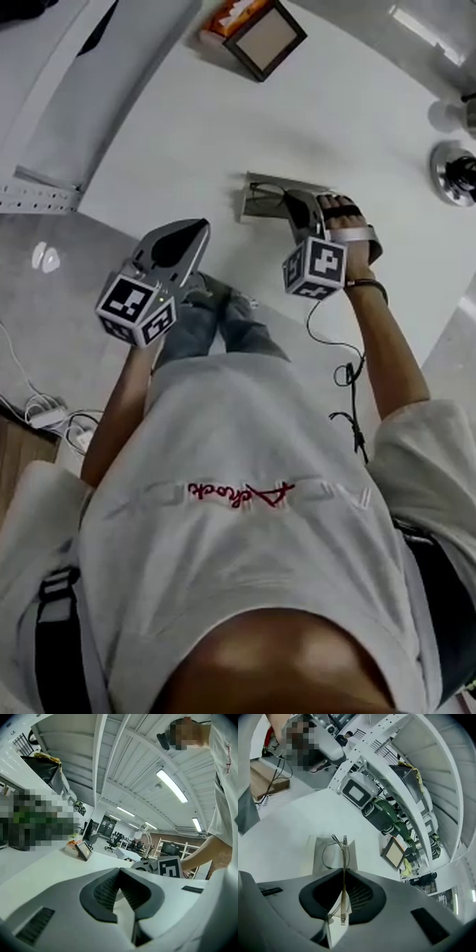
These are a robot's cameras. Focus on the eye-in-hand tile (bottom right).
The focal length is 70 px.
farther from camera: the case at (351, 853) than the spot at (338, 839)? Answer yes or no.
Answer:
no
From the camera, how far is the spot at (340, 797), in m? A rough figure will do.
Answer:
Close to 0.33 meters.
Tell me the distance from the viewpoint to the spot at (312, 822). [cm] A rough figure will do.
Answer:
16 centimeters.
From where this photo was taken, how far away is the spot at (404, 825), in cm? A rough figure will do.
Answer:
I'd say 67 centimeters.
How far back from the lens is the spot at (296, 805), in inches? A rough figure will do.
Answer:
Its depth is about 6 inches.
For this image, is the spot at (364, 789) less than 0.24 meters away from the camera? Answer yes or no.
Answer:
no
